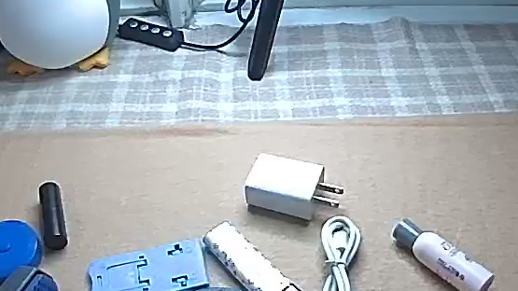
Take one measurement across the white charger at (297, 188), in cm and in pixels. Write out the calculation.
True size ≈ 6.7 cm
Endpoints: (247, 176), (338, 199)
Size in pixels = √((338 - 247)² + (199 - 176)²) = 94 px
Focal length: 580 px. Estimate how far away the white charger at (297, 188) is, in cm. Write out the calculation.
Depth = focal length × true size / size in pixels = 580 × 6.7 / 94 = 41.3 cm
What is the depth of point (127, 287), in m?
0.338
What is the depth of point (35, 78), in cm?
51.1
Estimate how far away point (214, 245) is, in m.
0.361
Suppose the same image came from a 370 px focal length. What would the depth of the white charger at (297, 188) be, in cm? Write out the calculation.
Depth = focal length × true size / size in pixels = 370 × 6.7 / 94 = 26.4 cm
